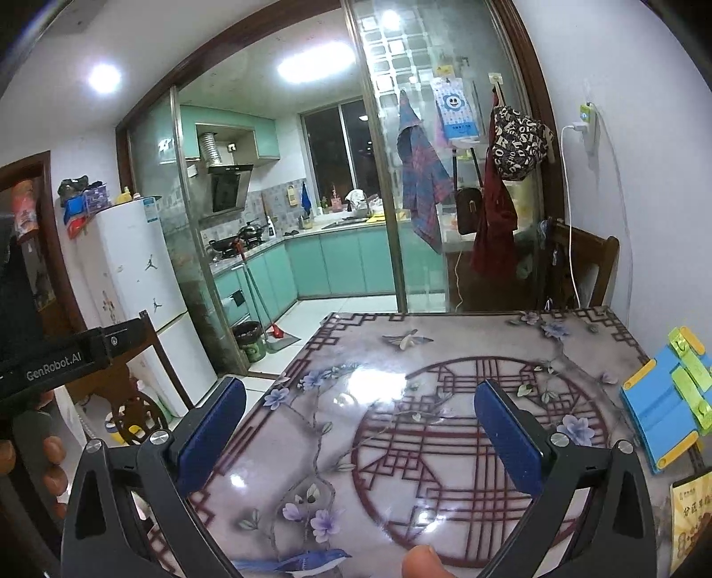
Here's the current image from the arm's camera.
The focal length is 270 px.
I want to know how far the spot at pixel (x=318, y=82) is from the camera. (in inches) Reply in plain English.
Seen from the camera, the spot at pixel (x=318, y=82) lies at a depth of 83 in.
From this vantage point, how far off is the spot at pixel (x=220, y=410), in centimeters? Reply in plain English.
The distance between the lens and the spot at pixel (x=220, y=410) is 9 cm.
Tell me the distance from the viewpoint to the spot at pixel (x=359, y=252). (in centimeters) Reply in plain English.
The spot at pixel (x=359, y=252) appears at a camera distance of 274 cm.
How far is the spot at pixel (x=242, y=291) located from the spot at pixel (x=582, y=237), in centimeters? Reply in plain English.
Measured in 3D, the distance from the spot at pixel (x=242, y=291) to the spot at pixel (x=582, y=237) is 235 cm.
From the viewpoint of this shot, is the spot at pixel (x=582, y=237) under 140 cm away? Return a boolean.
true
